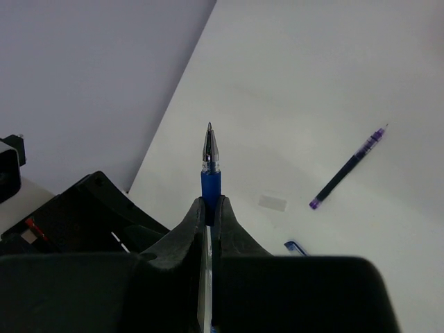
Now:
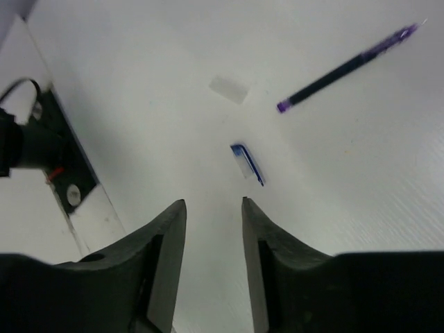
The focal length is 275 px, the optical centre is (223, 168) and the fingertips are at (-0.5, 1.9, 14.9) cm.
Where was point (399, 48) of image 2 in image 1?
[379, 146]
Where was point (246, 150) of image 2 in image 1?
[297, 244]
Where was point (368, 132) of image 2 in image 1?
[383, 207]
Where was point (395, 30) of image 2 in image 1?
[371, 134]
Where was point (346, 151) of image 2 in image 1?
[372, 225]
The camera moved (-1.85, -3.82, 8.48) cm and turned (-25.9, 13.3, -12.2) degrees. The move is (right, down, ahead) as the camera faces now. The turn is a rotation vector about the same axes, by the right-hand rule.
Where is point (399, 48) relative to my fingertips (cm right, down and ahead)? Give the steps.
Same point in image 1: (379, 146)
Lens distortion: small
Corrected for the turn = (379, 146) rotated by (25.9, -13.3, 12.2) degrees = (330, 47)
Shift in x = 330 − 399 = -69 px
Pixels from centre = 330 − 223 = 107 px
Depth = (focal length × move right − pixels from centre × move ahead) / shift = (275 × (-1.85) − 107 × 8.48) / (-69) = (-508.75 − 907.36) / (-69) = -1416.11 / (-69) = 20.5 cm
Right of the camera ≈ 13.3 cm
Down from the camera ≈ -9.1 cm
Offset = (right, down, depth) − fingertips = (13.3, -9.1, 20.5) − (-0.5, 1.9, 14.9) = (13.8, -11.0, 5.6) cm
Between the fingers? no
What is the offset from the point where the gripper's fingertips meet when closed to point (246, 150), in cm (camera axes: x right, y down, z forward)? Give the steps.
Same point in image 1: (297, 244)
Lens distortion: small
Corrected for the turn = (297, 244) rotated by (25.9, -13.3, 12.2) degrees = (226, 124)
Shift in y = 124 − 150 = -26 px
Pixels from centre = 124 − 168 = -44 px
Depth = (focal length × move down − pixels from centre × move ahead) / shift = (275 × (-3.82) − (-44) × 8.48) / (-26) = (-1050.5 − (-373.12)) / (-26) = -677.38 / (-26) = 26.1 cm
Right of the camera = (x − centre x) × depth / focal length = (246 − 223) × 26.1 / 275 = 2.2 cm
Down from the camera = (y − centre y) × depth / focal length = (150 − 168) × 26.1 / 275 = -1.7 cm
Offset = (right, down, depth) − fingertips = (2.2, -1.7, 26.1) − (-0.5, 1.9, 14.9) = (2.7, -3.6, 11.2) cm
Between the fingers? no
